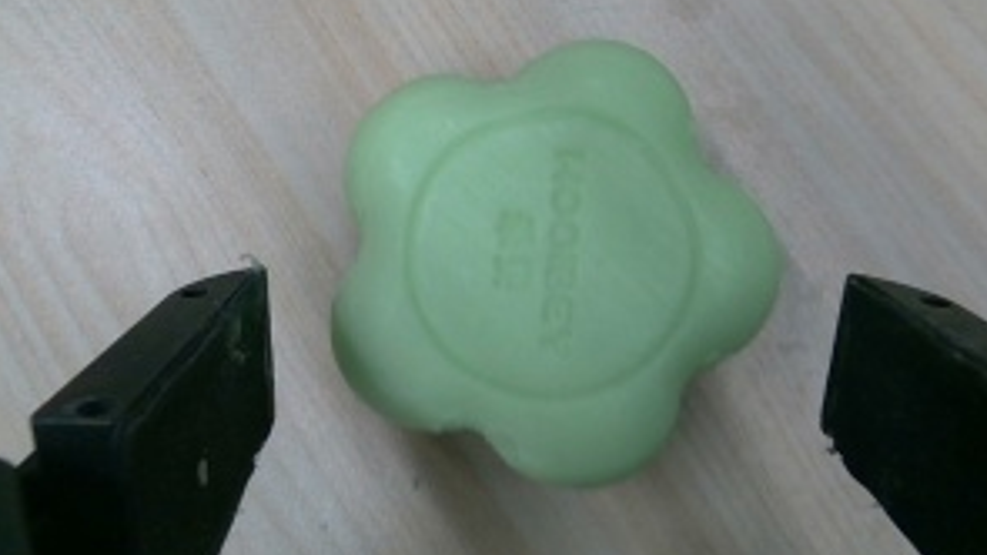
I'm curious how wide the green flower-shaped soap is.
2.3 inches
